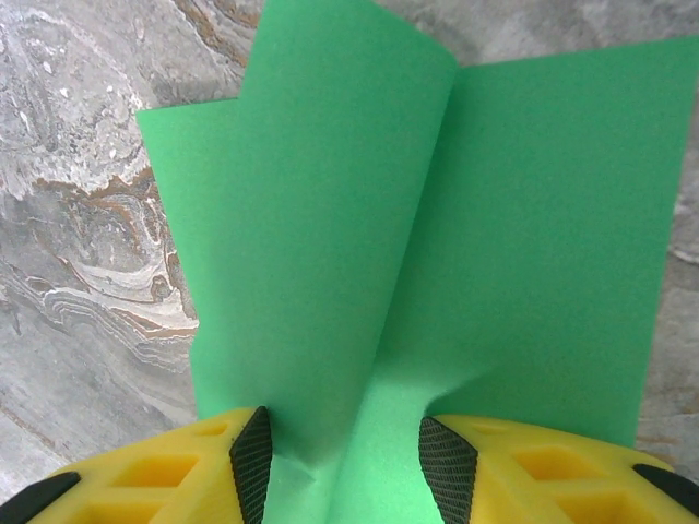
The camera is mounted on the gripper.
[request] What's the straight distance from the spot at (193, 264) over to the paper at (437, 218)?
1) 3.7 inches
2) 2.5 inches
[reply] 2) 2.5 inches
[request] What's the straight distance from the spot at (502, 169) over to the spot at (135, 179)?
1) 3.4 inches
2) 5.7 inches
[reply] 1) 3.4 inches
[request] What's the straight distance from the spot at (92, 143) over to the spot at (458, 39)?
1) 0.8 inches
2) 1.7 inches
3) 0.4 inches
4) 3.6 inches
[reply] 4) 3.6 inches
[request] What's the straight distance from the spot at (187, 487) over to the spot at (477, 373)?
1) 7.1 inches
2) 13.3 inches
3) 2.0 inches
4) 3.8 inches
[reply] 3) 2.0 inches
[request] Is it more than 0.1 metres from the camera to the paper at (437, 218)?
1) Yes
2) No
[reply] 2) No
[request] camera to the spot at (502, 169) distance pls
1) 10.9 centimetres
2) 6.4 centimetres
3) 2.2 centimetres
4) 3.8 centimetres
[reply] 2) 6.4 centimetres
